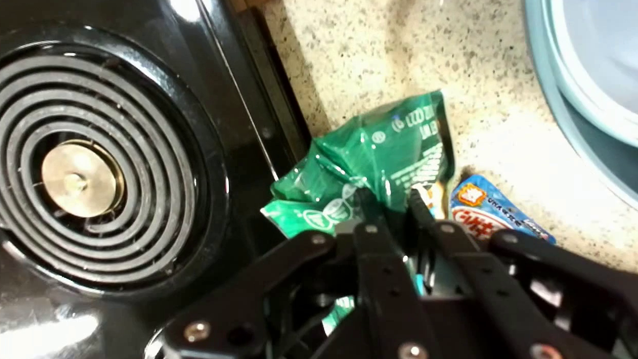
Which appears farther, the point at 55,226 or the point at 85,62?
the point at 55,226

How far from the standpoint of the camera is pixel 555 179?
0.307 m

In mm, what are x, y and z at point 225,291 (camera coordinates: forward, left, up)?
(96, 24, -29)

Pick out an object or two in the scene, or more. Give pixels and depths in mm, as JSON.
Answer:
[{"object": "blue packet", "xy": [496, 209], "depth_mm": 304}, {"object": "crinkled green packet", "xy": [387, 143], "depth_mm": 155}]

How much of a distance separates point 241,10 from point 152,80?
8.0 cm

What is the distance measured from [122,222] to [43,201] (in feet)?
0.226

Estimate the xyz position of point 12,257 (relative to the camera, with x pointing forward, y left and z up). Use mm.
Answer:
(341, 276, -71)

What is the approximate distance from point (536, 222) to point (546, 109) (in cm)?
9.7

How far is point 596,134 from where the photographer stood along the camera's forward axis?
0.228 metres

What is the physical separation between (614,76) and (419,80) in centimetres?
12.8

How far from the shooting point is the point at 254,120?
26.4 cm

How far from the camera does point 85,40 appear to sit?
10.41 inches

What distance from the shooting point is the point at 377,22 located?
0.938ft

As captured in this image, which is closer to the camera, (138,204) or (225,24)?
(225,24)

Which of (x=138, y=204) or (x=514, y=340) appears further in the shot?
(x=138, y=204)

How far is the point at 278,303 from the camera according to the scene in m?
0.098

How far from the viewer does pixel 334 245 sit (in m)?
0.119

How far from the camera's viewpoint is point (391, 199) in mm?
153
